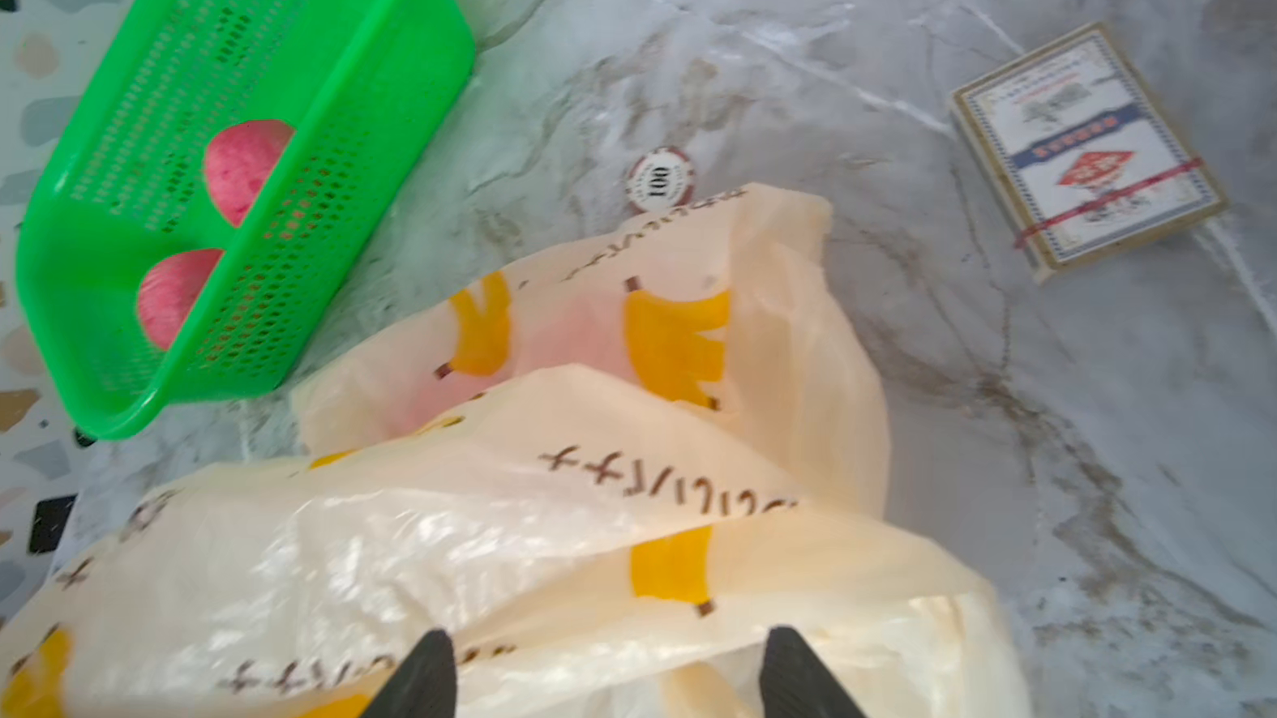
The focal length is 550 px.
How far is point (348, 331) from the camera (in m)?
0.397
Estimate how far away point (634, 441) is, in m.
0.155
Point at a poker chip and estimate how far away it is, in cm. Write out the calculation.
Position in the image: (662, 173)
Edges: (627, 193), (693, 166)
Size in the image = √((693 - 627)² + (193 - 166)²) = 71 px
Physical size ≈ 4.1 cm
Depth = focal length · physical size / size in the image = 550 · 4.1 / 71 = 31.8 cm
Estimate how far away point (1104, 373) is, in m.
0.219
